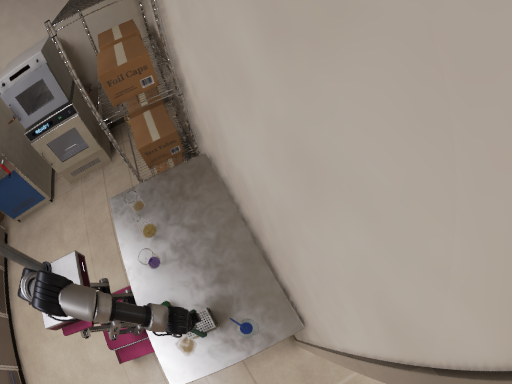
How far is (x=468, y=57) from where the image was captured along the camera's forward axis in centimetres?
8.7

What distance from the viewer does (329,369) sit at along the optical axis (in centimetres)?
146.9

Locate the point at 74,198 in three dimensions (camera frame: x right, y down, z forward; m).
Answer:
(-1.973, 0.071, 2.297)

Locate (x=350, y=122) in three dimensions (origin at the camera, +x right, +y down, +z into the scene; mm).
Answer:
(84, -62, 212)

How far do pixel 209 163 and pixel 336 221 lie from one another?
3.534 ft

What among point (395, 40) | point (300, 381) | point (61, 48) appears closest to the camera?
point (395, 40)

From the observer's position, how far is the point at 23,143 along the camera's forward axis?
192.0 cm

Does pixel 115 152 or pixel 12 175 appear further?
pixel 115 152

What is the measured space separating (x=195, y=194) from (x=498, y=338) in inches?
48.20

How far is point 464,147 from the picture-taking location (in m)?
0.115

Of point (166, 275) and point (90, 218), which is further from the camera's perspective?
point (90, 218)

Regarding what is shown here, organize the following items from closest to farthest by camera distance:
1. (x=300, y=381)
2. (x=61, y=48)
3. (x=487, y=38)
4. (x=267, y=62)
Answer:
(x=487, y=38) < (x=267, y=62) < (x=61, y=48) < (x=300, y=381)

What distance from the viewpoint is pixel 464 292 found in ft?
0.480

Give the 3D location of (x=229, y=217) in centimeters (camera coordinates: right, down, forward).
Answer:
(-12.1, 11.6, 116.0)

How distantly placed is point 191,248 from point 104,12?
237.9 cm

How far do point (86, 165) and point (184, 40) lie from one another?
2.330 metres

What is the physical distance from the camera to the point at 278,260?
2.727 ft

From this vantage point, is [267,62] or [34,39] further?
[34,39]

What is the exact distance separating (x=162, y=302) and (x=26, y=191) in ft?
7.599

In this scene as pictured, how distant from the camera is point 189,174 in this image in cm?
129.3

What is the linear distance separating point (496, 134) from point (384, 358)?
16.12 inches

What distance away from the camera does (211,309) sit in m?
0.946

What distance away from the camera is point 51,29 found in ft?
1.942
